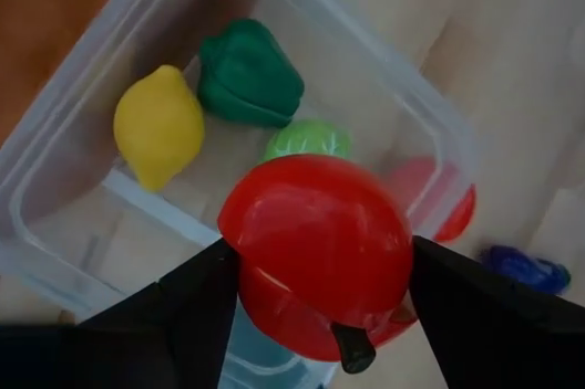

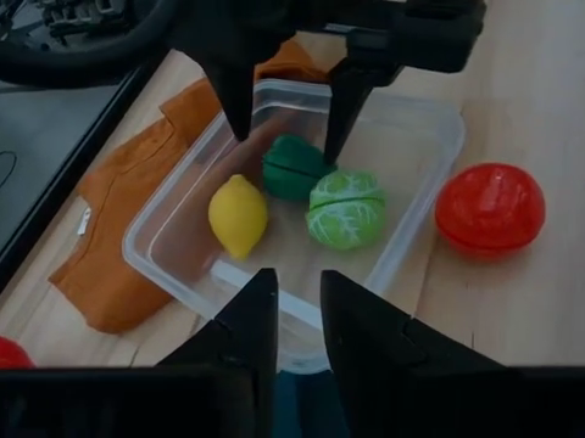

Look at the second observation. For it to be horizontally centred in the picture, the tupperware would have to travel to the left.
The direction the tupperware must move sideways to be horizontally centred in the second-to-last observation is right.
